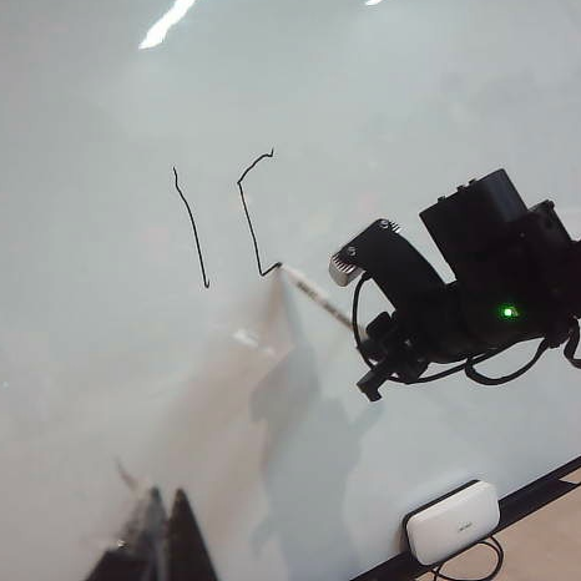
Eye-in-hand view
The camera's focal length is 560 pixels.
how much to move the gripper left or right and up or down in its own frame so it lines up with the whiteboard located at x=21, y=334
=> Left by 170mm, down by 206mm.
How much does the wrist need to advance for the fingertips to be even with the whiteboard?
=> 355mm.
